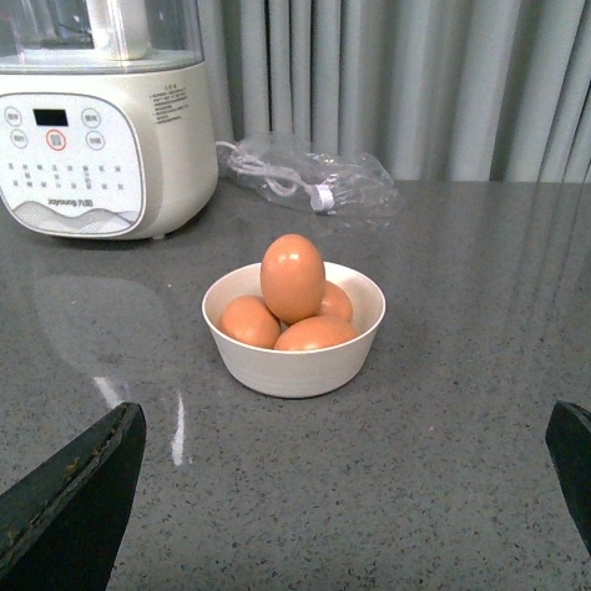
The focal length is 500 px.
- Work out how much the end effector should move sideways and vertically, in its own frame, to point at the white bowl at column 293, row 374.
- In the gripper frame, pointing the fingers straight at the white bowl at column 293, row 374 calls for a shift of 1.0 centimeters to the left and 11.0 centimeters down.
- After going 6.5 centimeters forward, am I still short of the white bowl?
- yep
